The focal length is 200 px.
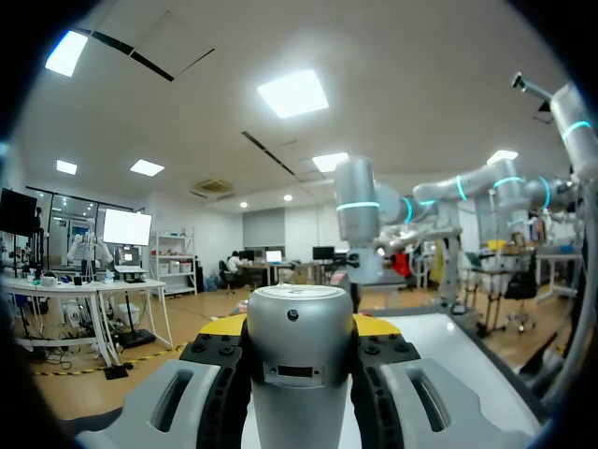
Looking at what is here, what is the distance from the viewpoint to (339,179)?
1.425ft

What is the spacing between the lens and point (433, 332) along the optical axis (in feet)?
1.531

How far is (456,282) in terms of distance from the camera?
1763mm

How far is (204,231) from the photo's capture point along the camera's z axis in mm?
5176

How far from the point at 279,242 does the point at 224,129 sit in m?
3.870

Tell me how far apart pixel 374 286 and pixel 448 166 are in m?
3.400

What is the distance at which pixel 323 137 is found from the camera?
2634mm

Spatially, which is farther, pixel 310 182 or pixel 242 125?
pixel 310 182

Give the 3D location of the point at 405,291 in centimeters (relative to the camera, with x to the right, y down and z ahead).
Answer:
(231.9, 137.2, 396.5)

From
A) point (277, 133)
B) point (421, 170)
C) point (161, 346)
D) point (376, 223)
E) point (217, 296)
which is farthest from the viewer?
point (217, 296)

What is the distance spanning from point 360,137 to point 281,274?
3.141 m

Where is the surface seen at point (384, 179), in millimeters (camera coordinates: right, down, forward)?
(1767, -1140, 3975)

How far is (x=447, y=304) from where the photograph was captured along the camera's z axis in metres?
1.783

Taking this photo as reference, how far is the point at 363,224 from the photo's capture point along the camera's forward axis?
1.345ft

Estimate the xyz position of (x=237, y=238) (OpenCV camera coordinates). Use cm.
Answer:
(-213.9, 24.9, 621.2)

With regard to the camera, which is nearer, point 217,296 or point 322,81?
point 322,81

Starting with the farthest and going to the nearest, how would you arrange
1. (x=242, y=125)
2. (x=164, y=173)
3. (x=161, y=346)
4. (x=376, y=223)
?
1. (x=164, y=173)
2. (x=242, y=125)
3. (x=161, y=346)
4. (x=376, y=223)

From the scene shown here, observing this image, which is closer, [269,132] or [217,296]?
[269,132]

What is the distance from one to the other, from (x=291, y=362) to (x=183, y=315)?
11.465ft

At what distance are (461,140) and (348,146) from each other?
1959mm

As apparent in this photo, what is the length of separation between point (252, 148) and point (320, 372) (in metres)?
3.153

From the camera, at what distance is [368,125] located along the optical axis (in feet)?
7.497

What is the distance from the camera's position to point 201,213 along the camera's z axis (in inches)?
203.03
